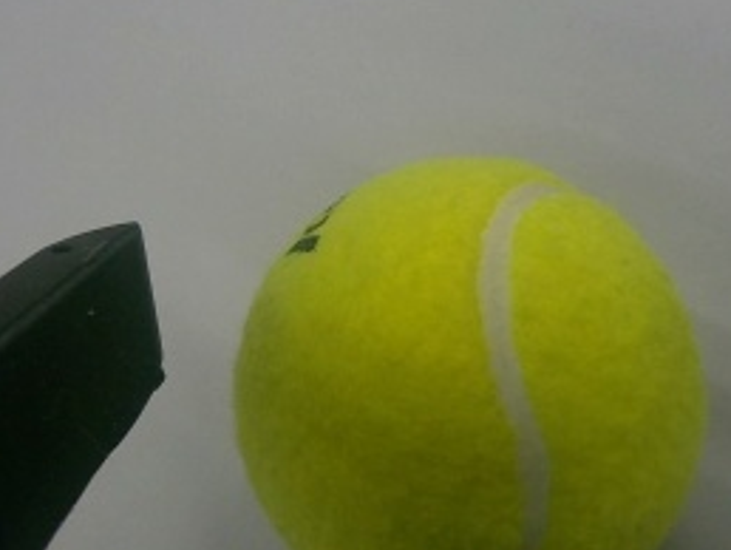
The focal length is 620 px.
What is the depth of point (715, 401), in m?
0.116
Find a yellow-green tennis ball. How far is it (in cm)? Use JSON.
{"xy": [471, 389], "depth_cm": 6.2}
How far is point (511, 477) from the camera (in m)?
0.061
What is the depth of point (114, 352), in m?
0.077
